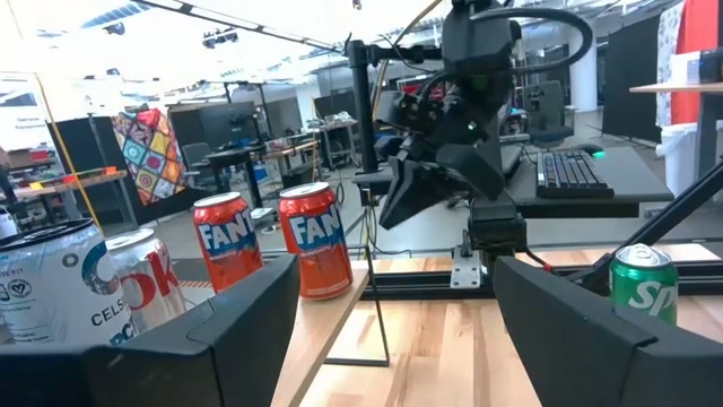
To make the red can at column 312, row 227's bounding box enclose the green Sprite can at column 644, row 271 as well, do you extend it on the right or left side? Right.
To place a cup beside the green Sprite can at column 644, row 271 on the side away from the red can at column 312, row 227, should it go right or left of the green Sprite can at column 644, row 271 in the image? Right.
